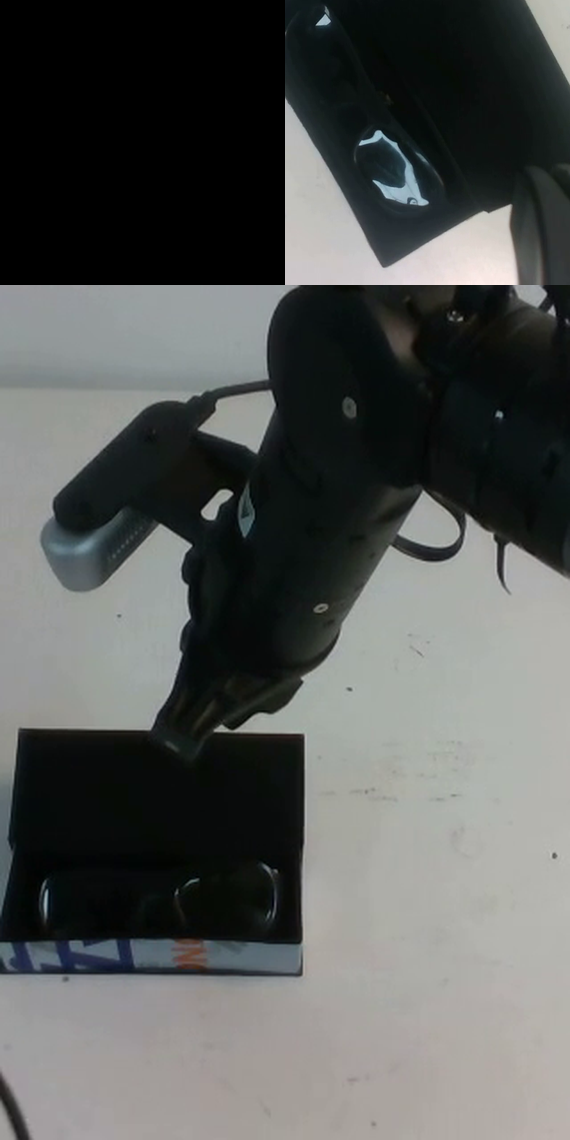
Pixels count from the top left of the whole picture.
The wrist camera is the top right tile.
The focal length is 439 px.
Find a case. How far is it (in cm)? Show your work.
Position in the image: (478, 46)
Endpoints: (309, 135), (533, 16)
Size in pixels = √((533 − 309)² + (135 − 16)²) = 254 px
Actual size ≈ 13.7 cm
Distance = focal length × actual size ÷ size in pixels = 439 × 13.7 ÷ 254 = 23.7 cm
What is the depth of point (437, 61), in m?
0.24
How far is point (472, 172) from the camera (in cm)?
24.3
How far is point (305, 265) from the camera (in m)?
0.28
